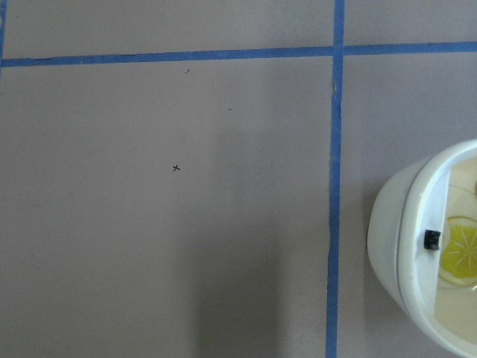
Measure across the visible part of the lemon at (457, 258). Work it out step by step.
Real size ≈ 6.1 cm
Edge pixels: (457, 217), (457, 284)
Size in pixels = 284 - 217 = 67 px
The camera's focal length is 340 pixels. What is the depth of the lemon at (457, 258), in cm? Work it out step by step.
Distance from the camera = focal length · real size / size in pixels = 340 · 6.1 / 67 = 31.0 cm
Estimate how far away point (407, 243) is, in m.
0.208
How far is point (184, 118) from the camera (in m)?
0.376
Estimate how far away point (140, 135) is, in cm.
38.2
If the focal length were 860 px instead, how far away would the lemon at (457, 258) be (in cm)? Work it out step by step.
Distance from the camera = focal length · real size / size in pixels = 860 · 6.1 / 67 = 78.3 cm
